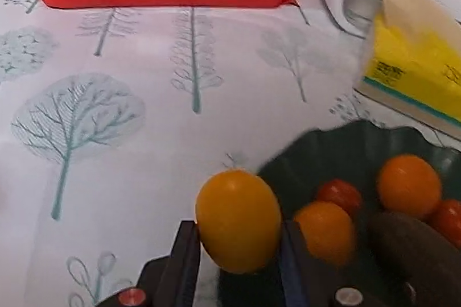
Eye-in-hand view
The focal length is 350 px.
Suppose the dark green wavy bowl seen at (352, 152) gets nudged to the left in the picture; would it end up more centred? Yes.
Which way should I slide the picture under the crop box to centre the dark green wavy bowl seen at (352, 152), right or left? Left.
